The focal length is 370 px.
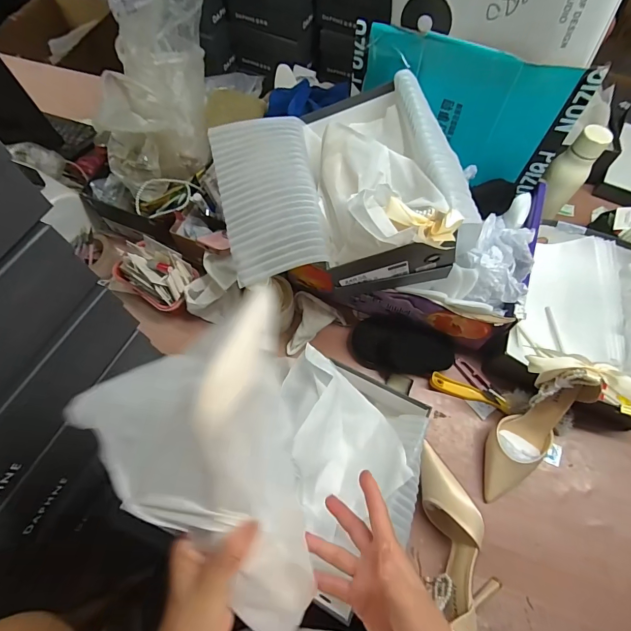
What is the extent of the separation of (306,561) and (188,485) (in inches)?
5.87

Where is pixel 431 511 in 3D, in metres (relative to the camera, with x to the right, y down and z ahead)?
(0.176, 0.297, 0.560)

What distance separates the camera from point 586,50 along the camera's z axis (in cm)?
47.9

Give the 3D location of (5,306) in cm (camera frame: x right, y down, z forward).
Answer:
(-29.0, -0.8, 34.8)

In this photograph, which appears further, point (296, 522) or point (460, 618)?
point (460, 618)

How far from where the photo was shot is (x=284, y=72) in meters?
0.83

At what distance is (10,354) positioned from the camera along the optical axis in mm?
368

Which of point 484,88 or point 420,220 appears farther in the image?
point 484,88

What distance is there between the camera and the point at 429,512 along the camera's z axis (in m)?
0.56

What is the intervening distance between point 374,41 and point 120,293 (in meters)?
0.66

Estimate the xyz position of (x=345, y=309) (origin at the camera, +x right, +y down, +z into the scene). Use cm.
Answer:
(5.8, -1.1, 71.4)

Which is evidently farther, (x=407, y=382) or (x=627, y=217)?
(x=627, y=217)

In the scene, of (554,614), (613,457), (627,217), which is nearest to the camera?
(554,614)

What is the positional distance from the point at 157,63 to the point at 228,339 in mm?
567

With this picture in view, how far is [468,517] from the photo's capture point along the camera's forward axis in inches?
20.05

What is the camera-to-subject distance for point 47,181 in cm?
73.7

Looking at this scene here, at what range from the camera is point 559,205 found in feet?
2.27

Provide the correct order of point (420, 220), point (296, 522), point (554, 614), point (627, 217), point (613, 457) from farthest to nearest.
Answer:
point (627, 217) → point (613, 457) → point (554, 614) → point (420, 220) → point (296, 522)

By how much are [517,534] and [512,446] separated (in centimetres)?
12.8

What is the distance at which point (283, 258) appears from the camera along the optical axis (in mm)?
539

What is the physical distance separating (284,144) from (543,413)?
590mm

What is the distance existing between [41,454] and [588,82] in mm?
854

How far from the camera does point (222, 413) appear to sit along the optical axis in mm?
326
